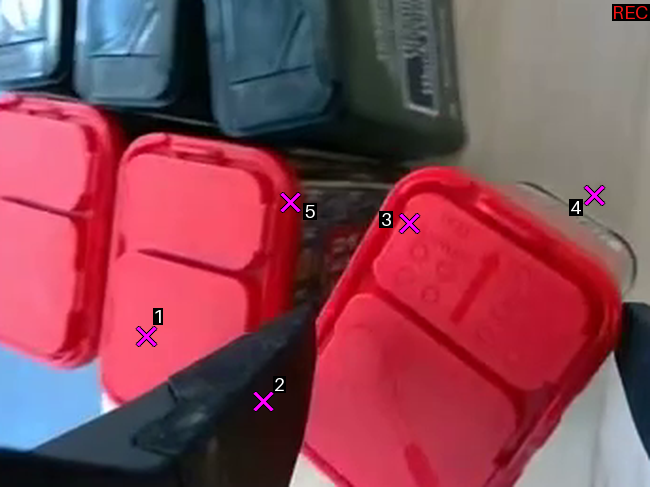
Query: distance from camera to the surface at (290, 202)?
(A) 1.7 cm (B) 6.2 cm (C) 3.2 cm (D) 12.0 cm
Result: D
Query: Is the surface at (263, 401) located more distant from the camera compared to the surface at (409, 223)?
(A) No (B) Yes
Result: A
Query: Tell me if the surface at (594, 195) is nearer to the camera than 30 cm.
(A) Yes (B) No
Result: A
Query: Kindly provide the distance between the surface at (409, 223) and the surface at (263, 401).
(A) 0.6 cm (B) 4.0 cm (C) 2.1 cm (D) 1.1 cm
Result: B
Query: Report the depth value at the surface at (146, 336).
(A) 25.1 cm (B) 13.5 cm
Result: B
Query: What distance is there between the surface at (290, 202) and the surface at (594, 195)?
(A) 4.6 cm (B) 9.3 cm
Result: B
